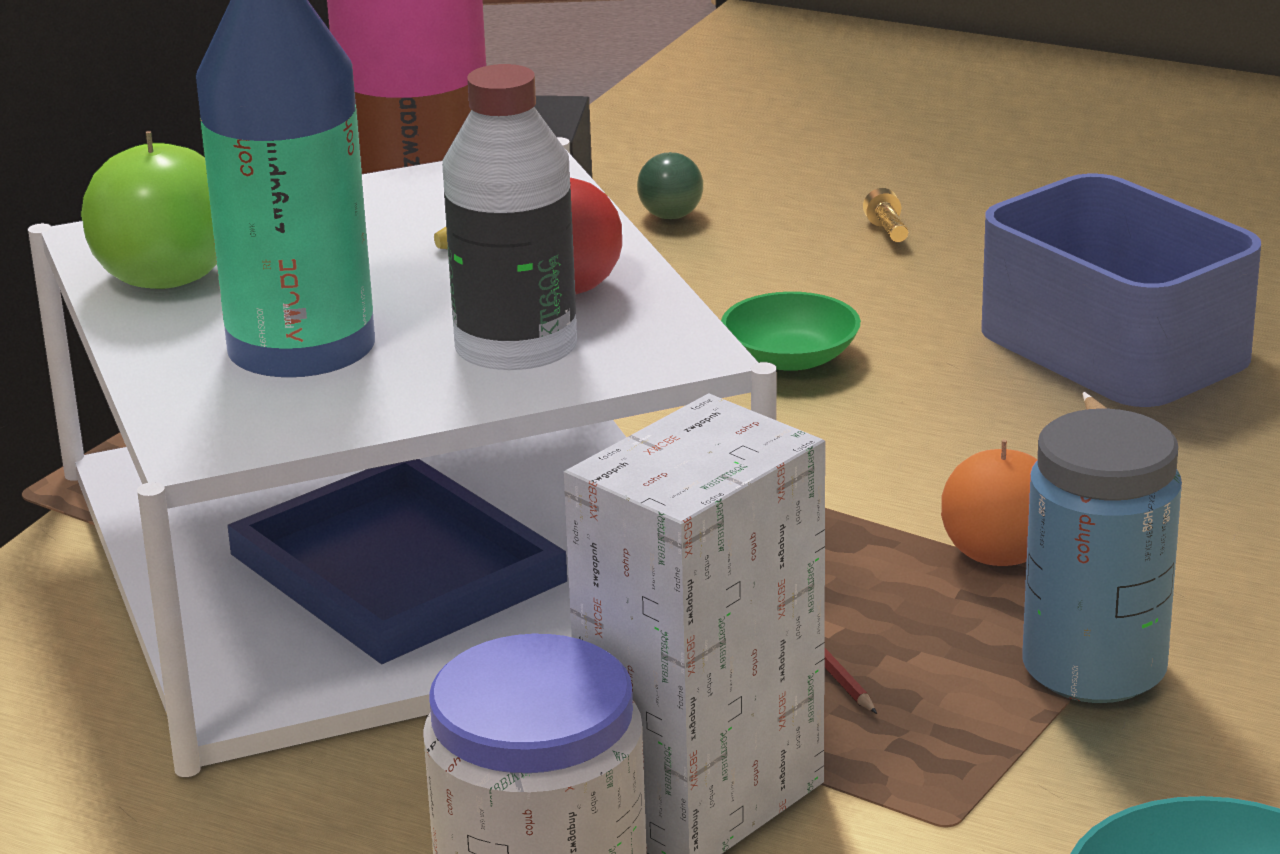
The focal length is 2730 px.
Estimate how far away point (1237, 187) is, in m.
1.773
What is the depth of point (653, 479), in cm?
110.4
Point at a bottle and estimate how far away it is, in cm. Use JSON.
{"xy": [509, 228], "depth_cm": 121.9}
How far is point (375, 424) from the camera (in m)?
1.211
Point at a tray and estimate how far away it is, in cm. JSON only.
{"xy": [397, 556], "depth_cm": 136.7}
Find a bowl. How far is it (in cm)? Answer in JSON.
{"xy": [793, 328], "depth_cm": 160.0}
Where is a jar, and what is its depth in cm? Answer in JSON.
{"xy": [535, 751], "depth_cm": 106.9}
